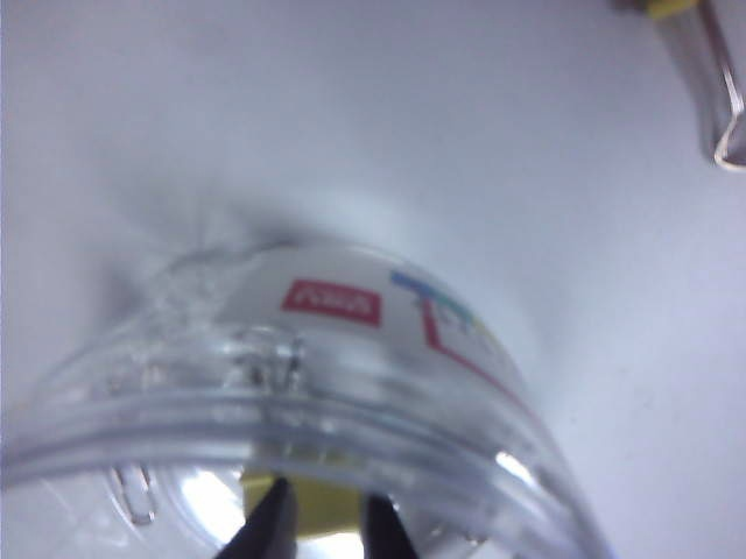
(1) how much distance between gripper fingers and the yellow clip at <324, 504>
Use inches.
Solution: 0.7 in in a straight line.
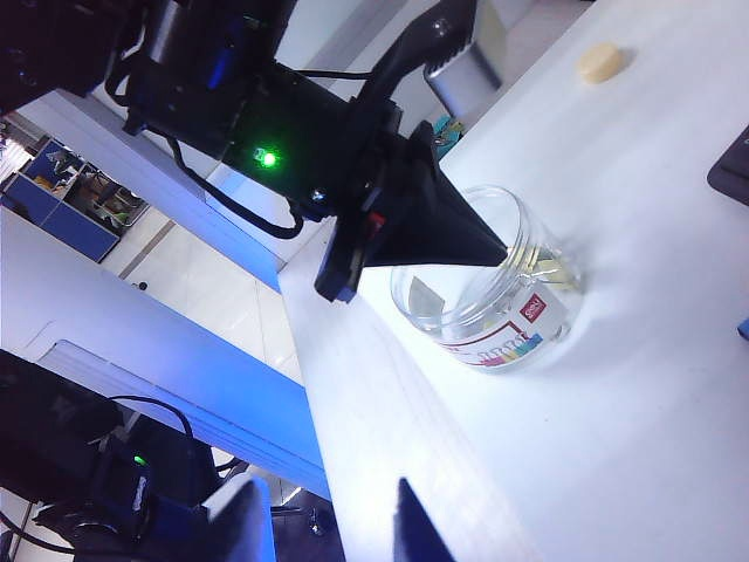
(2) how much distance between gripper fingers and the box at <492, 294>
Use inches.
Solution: 8.2 in in a straight line.
